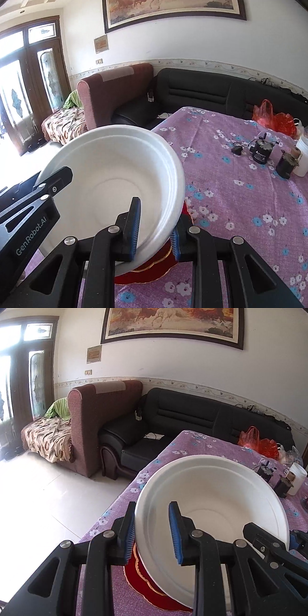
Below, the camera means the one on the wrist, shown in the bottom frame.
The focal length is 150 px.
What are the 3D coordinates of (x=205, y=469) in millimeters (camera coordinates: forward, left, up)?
(164, -60, -9)

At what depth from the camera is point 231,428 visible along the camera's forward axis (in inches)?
51.10

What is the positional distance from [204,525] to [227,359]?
178.6 centimetres

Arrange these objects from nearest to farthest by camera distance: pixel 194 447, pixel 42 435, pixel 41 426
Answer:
pixel 194 447 < pixel 42 435 < pixel 41 426

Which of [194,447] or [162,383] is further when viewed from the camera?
[162,383]

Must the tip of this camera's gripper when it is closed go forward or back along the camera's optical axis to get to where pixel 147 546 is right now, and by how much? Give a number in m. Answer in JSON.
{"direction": "back", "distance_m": 0.040}

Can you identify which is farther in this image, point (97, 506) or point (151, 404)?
point (151, 404)

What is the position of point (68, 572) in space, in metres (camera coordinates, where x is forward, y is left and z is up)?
(0.045, 0.041, -0.052)

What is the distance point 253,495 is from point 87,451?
4.392 feet

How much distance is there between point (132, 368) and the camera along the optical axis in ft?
5.421

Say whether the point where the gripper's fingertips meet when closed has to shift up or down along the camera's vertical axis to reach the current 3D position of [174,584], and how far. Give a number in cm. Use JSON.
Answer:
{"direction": "down", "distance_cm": 4.0}

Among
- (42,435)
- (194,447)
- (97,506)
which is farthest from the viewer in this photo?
(42,435)

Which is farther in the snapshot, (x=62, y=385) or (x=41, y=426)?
(x=62, y=385)

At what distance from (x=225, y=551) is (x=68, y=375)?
121.84 inches

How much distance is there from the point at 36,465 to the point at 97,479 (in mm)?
1014

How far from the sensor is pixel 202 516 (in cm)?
16.3

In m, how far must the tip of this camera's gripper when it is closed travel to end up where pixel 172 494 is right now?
0.031

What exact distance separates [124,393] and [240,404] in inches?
51.63

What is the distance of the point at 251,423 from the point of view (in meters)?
1.222

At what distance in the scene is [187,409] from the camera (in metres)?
1.434

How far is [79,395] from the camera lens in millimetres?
936

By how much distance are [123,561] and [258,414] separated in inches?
70.64

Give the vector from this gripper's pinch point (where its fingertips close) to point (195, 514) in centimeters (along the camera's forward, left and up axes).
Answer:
(3.4, -5.1, -2.4)

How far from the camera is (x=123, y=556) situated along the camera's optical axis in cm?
6.3

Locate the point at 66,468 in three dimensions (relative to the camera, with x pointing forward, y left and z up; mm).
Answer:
(1528, 1045, -67)

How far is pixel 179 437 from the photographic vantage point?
629 mm

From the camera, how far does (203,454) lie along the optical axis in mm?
545
